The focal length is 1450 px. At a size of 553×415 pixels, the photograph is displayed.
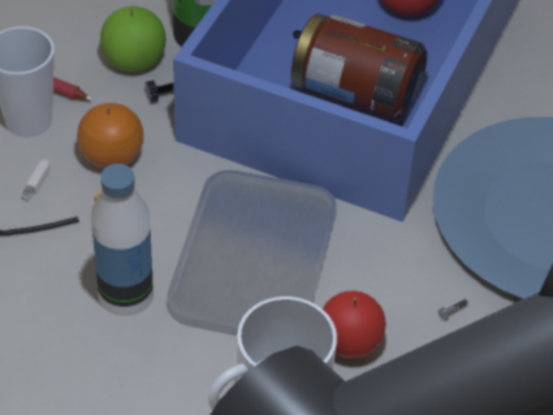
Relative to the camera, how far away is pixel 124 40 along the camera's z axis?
157.2 cm

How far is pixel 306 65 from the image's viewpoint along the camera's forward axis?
1545 millimetres

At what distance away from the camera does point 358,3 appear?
1.70 meters

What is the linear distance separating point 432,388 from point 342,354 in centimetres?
47.7

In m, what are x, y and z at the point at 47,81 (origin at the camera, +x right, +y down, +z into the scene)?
(-0.237, -0.131, 1.498)

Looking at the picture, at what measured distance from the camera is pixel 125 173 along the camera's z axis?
4.233 ft

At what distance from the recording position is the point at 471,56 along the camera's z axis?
1.54 meters

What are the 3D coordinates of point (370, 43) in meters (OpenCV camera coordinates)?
(0.098, -0.172, 1.529)

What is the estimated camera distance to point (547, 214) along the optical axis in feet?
4.92

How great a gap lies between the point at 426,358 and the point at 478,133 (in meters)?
0.69

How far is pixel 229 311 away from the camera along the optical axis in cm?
140.5

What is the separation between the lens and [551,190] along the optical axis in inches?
59.87

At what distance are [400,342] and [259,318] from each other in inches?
6.20

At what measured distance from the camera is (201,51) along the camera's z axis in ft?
4.90

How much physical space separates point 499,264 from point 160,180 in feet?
1.18

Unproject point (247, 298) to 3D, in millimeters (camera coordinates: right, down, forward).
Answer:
(-28, 89, 1416)
